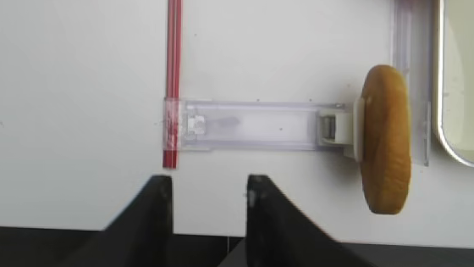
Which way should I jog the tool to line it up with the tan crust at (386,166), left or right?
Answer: right
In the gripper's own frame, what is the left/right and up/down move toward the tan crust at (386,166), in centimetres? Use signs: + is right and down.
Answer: 9.3, 3.7
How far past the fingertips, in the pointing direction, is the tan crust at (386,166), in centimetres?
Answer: 8.8
